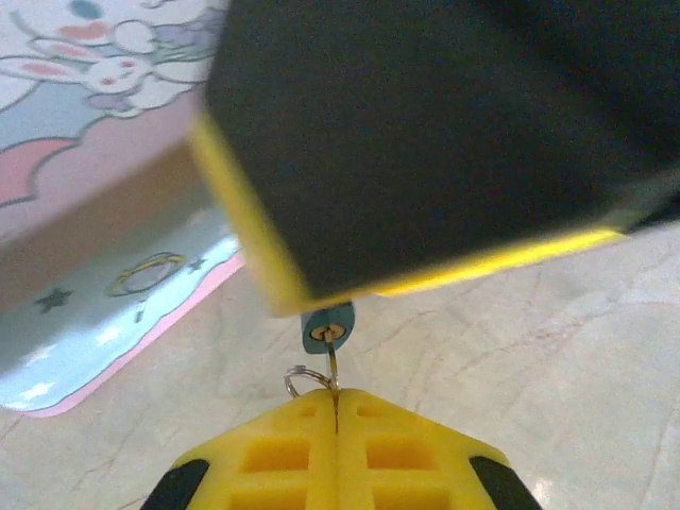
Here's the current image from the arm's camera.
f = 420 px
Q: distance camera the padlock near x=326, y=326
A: 90 mm
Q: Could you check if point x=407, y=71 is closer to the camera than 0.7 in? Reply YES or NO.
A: NO
